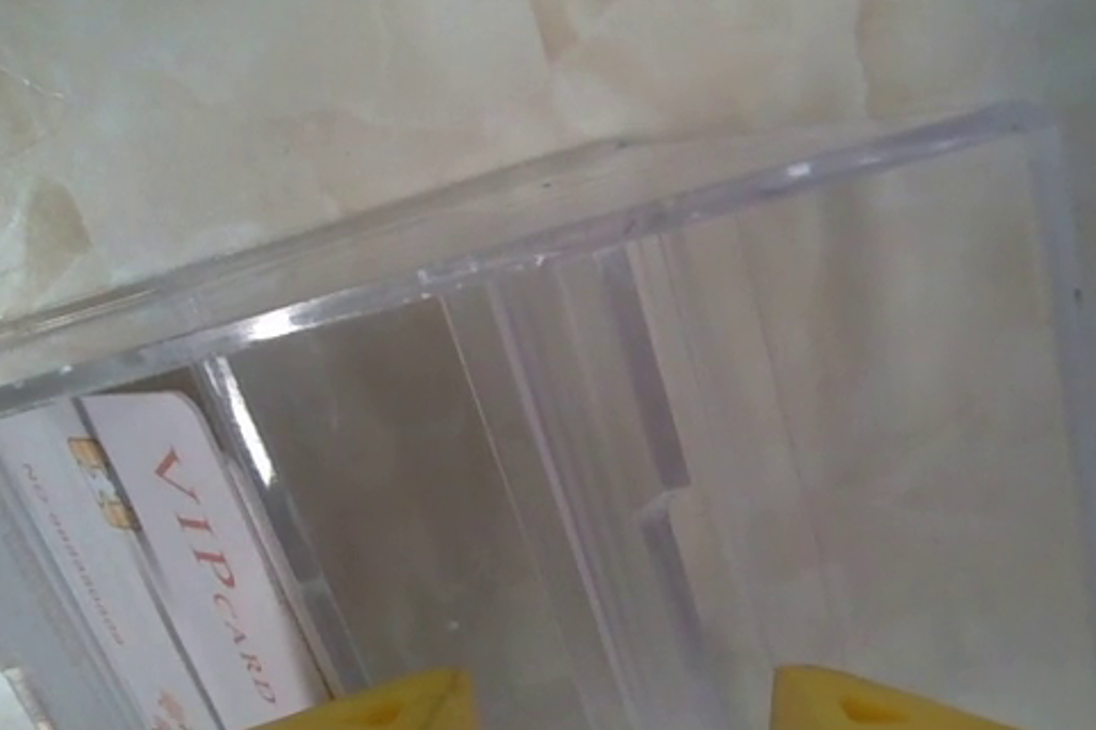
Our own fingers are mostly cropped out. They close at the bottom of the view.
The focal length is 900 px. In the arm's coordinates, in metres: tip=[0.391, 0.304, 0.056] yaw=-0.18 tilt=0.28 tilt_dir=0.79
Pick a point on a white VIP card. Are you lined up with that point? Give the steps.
White VIP card: pixel (53, 458)
Going straight down, the gripper lands at: (571, 538)
Gap right in the image ≈ -0.068 m
Gap up in the image ≈ 0.018 m
Image right, in the arm's axes = (cos(yaw), sin(yaw)) = (cos(-0.18), sin(-0.18)) = (0.984, -0.179)
Image up, in the arm's axes = (-sin(yaw), cos(yaw)) = (0.179, 0.984)
Move = gap right * image right + gap up * image up = -0.068 * (0.984, -0.179) + 0.018 * (0.179, 0.984) = (-0.064, 0.030) m
Target = tip + move = (0.391, 0.304) + (-0.064, 0.030) = (0.327, 0.334) m
Length of the move = sqrt((-0.064)^2 + 0.030^2) = 0.071 m
Lined up (within 0.02 m)? 0.071 >= 0.02, so no
